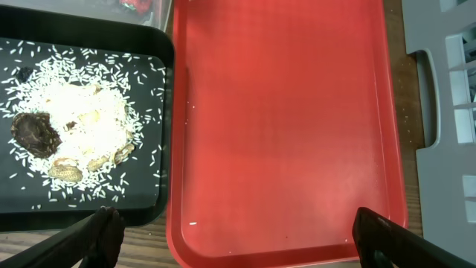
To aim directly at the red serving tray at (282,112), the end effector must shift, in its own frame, down.
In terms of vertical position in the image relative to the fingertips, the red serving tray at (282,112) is further up.
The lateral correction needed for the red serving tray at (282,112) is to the right.
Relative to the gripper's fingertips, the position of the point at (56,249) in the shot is lower.
